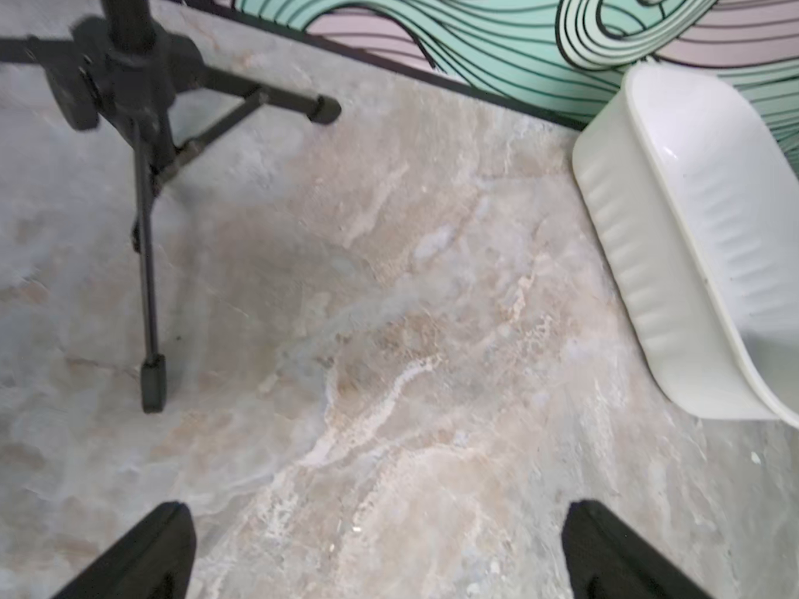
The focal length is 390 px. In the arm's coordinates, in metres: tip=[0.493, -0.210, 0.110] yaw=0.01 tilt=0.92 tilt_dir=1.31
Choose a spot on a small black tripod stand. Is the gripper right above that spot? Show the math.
Small black tripod stand: pixel (140, 93)
Where the gripper would land: (305, 499)
Error right in the image ≈ -0.084 m
Error up in the image ≈ 0.132 m
Image right, in the arm's axes = (cos(yaw), sin(yaw)) = (cos(0.01), sin(0.01)) = (1.000, 0.010)
Image up, in the arm's axes = (-sin(yaw), cos(yaw)) = (-0.010, 1.000)
Move = error right × image right + error up × image up = -0.084 × (1.000, 0.010) + 0.132 × (-0.010, 1.000) = (-0.085, 0.131) m
New position = tip + move = (0.493, -0.210) + (-0.085, 0.131) = (0.408, -0.079) m
Length of the move = √((-0.085)² + 0.131²) = 0.156 m
Lined up (within 0.02 m)? 0.156 ≥ 0.02, so no
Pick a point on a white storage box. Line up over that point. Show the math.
White storage box: pixel (724, 255)
Where the gripper would land: (305, 499)
Error right in the image ≈ 0.369 m
Error up in the image ≈ 0.183 m
Image right, in the arm's axes = (cos(yaw), sin(yaw)) = (cos(0.01), sin(0.01)) = (1.000, 0.010)
Image up, in the arm's axes = (-sin(yaw), cos(yaw)) = (-0.010, 1.000)
Move = error right × image right + error up × image up = 0.369 × (1.000, 0.010) + 0.183 × (-0.010, 1.000) = (0.367, 0.187) m
New position = tip + move = (0.493, -0.210) + (0.367, 0.187) = (0.860, -0.023) m
Length of the move = √(0.367² + 0.187²) = 0.412 m
Lined up already (within 0.02 m)? 0.412 ≥ 0.02, so no
